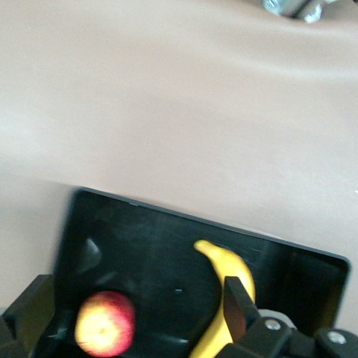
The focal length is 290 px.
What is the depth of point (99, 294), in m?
0.383
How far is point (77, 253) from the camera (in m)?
0.404
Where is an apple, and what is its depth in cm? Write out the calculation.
Position in the image: (105, 323)
Edges: (76, 322), (134, 326)
Span in the image = √((134 - 76)² + (326 - 322)²) = 58 px
Real span ≈ 7.1 cm
Depth = focal length · real span / span in the image = 290 · 7.1 / 58 = 35.5 cm
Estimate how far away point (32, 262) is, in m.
0.406
